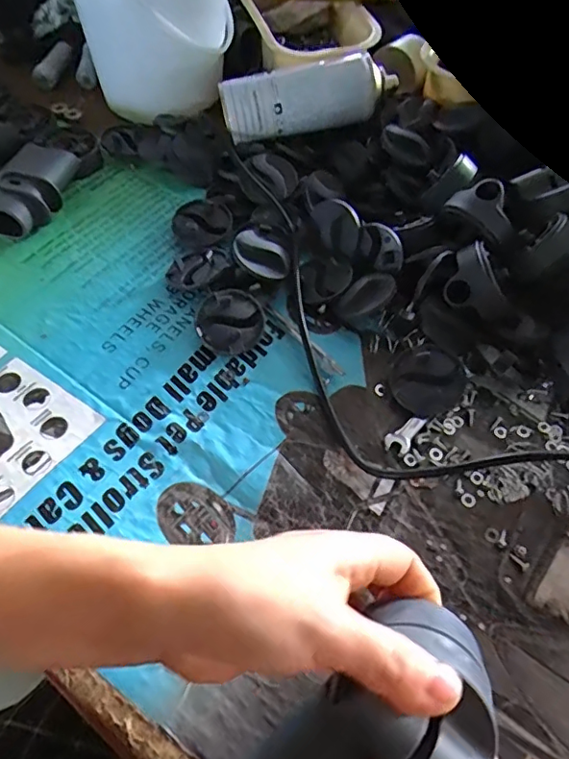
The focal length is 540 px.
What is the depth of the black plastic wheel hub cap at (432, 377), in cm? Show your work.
Endpoints: (387, 381), (468, 381)
Actual span ≈ 6.4 cm
Apparent span = 468 - 387 = 81 px
Depth = focal length × actual span / apparent span = 540 × 6.4 / 81 = 42.7 cm
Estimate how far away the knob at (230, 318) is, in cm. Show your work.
Endpoints: (195, 322), (265, 322)
Actual span ≈ 5.9 cm
Apparent span = 265 - 195 = 70 px
Depth = focal length × actual span / apparent span = 540 × 5.9 / 70 = 45.5 cm
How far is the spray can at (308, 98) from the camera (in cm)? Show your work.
Endpoints: (224, 117), (398, 78)
Actual span ≈ 18.6 cm
Apparent span = √((398 - 224)² + (117 - 78)²) = 178 px
Depth = focal length × actual span / apparent span = 540 × 18.6 / 178 = 56.4 cm
